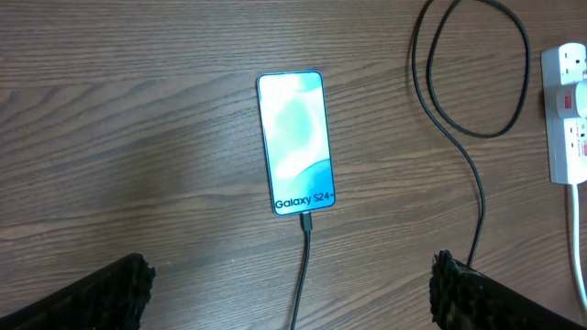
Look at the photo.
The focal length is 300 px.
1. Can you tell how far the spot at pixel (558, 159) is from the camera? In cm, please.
45.0 centimetres.
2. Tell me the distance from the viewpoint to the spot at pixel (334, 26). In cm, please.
35.0 centimetres.
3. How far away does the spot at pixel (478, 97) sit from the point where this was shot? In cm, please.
41.6 centimetres.
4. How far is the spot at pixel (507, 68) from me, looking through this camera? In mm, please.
428 millimetres.
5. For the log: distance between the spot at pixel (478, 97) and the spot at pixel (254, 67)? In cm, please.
31.6 centimetres.
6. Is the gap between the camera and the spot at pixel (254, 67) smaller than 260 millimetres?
No.
